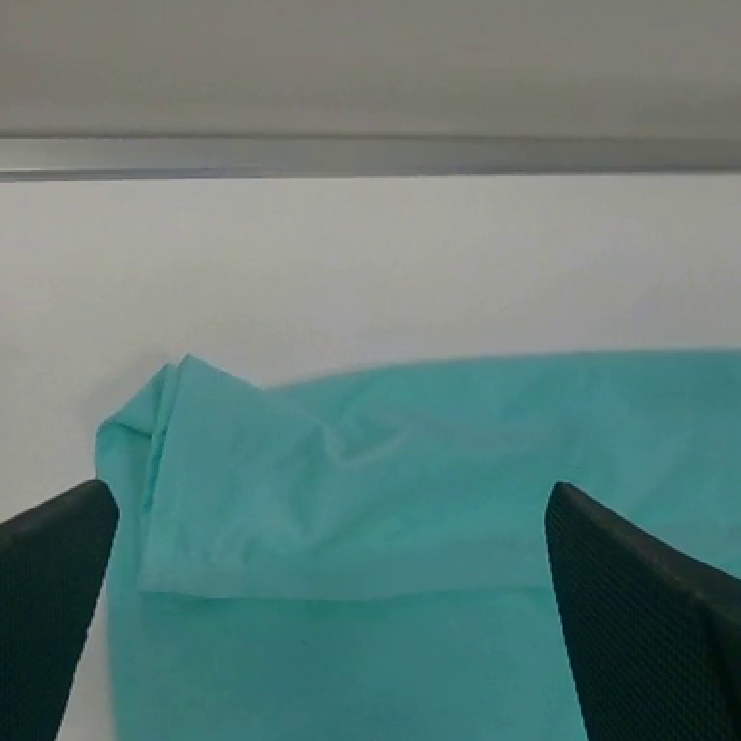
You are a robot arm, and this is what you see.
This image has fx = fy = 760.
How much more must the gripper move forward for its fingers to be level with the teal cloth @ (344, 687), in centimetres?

Approximately 3.9 centimeters.

